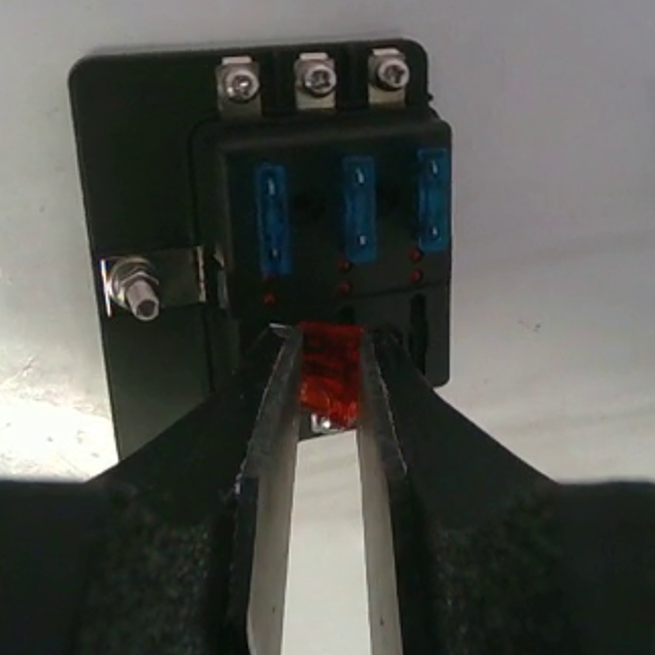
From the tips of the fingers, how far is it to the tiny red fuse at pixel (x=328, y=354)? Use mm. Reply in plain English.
approx 3 mm
